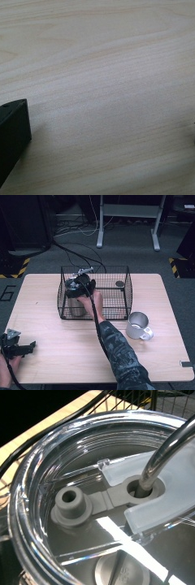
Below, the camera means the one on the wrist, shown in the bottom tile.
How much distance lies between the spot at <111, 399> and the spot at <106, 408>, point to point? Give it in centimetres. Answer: Best guess: 3.9cm.
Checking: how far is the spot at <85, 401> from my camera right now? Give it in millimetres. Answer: I'd estimate 417mm.
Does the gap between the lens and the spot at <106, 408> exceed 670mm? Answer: No
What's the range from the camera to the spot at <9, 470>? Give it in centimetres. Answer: Looks like 33.1cm.
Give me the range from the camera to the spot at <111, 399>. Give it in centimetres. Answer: About 41.5cm.
